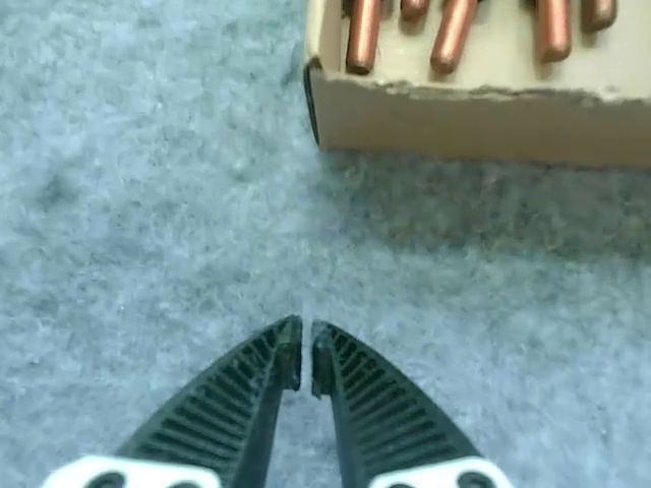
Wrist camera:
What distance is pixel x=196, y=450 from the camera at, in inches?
3.2 inches
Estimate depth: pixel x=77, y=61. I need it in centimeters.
16.3 centimeters
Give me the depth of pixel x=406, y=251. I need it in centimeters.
14.9 centimeters
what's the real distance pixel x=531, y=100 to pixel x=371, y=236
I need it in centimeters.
6.3 centimeters
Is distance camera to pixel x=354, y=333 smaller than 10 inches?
yep
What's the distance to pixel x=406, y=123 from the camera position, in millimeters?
125 millimeters
